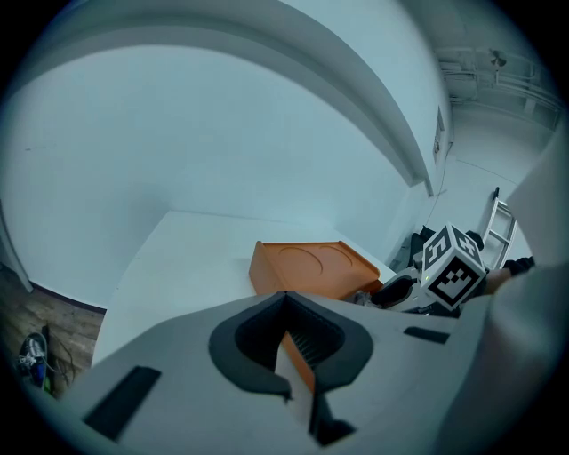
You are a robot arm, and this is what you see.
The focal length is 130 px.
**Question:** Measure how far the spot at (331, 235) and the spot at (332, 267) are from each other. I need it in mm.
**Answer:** roughly 424 millimetres

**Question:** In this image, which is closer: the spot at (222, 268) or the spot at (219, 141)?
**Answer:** It's the spot at (222, 268).

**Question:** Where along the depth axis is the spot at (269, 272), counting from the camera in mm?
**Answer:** Its depth is about 190 millimetres.

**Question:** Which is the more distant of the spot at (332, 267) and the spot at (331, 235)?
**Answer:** Farther: the spot at (331, 235)

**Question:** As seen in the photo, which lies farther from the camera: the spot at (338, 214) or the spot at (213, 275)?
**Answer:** The spot at (338, 214), I'd say.

